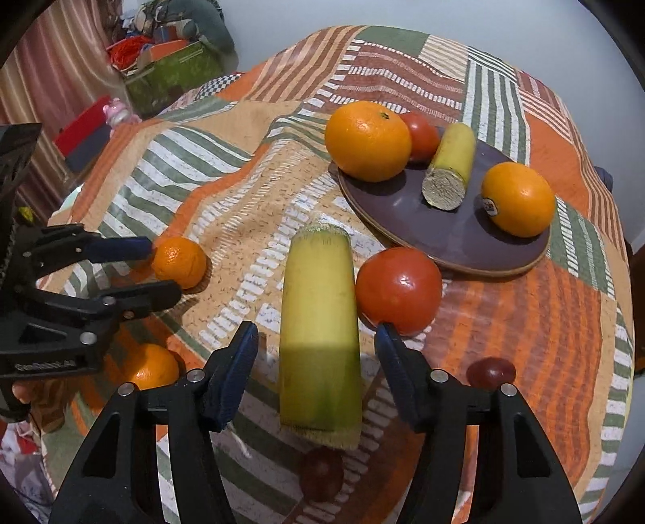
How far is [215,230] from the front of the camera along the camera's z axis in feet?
0.544

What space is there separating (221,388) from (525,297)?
0.573ft

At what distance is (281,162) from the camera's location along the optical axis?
19.1 centimetres

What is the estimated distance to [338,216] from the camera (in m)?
0.160

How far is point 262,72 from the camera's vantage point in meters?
0.315

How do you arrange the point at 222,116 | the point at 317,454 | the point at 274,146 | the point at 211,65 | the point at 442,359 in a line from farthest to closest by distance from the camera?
the point at 211,65, the point at 222,116, the point at 274,146, the point at 442,359, the point at 317,454

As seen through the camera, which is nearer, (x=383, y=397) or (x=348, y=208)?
(x=383, y=397)

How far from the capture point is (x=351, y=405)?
3.47 inches

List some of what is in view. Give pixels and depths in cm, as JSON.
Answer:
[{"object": "loose tomato", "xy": [398, 290], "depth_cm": 10.7}, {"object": "green box", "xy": [169, 76], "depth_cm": 80.9}, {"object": "dark plate", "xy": [444, 233], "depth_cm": 15.6}, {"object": "small mandarin", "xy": [180, 262], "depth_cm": 13.8}]

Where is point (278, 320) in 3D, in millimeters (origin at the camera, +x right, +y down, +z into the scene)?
(-20, 29, 135)

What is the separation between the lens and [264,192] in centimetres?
17.5

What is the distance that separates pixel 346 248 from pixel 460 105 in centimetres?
30.3

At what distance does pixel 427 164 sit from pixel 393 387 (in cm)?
19.3

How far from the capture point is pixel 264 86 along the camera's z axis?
1.016ft

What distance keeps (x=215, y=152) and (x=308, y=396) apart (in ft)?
0.815

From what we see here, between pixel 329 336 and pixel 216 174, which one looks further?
pixel 216 174

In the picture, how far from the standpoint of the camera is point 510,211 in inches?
5.00

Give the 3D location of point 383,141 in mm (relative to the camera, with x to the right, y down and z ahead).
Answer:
(45, -84, 147)
